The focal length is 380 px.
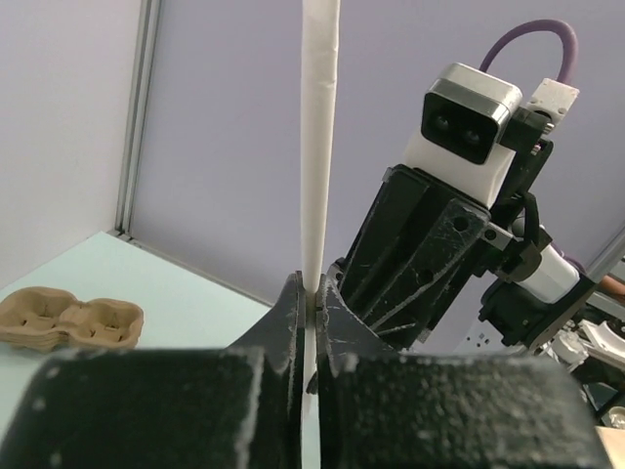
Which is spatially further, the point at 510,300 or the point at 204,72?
the point at 204,72

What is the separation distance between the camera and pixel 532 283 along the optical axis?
475 mm

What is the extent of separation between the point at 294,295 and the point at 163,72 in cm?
84.4

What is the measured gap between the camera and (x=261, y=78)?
0.765 metres

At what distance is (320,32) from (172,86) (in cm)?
84.8

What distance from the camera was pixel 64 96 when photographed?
0.640m

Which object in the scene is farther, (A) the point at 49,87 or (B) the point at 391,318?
(A) the point at 49,87

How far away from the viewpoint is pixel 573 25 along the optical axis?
614mm

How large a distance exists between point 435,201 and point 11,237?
758 mm

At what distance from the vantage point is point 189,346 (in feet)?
2.474

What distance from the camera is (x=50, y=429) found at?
0.100ft

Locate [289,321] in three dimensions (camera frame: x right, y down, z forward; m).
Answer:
(-0.007, 0.021, 0.096)

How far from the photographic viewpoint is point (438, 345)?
3.073 ft

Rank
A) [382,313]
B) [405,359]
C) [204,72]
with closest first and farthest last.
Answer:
[405,359] → [382,313] → [204,72]

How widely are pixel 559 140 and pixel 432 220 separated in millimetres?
623

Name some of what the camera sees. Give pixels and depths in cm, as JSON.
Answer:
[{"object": "cardboard cup carrier", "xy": [69, 318], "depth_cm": 62.7}]

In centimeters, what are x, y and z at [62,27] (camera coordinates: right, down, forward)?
(-38.9, -32.2, 58.1)

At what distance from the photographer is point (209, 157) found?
86.7 centimetres
